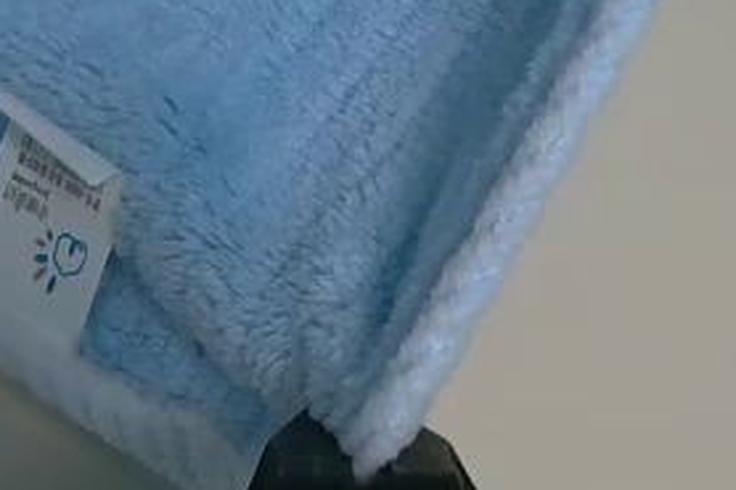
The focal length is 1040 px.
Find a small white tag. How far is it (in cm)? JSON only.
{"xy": [43, 218], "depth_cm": 13.7}
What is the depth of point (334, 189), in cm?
13.5
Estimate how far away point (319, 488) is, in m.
0.097
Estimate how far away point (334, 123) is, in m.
0.138
